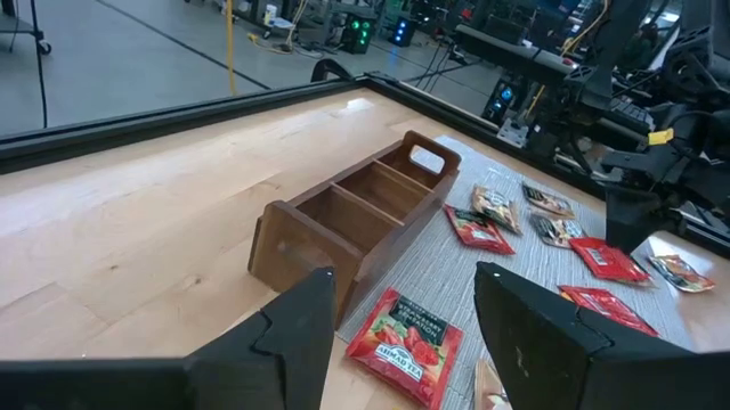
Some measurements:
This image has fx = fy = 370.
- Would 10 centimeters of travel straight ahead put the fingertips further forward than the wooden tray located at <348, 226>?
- No
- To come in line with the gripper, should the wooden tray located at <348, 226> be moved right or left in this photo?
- Right
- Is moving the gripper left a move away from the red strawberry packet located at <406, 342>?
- Yes
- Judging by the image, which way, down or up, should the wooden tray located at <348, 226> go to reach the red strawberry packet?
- Down
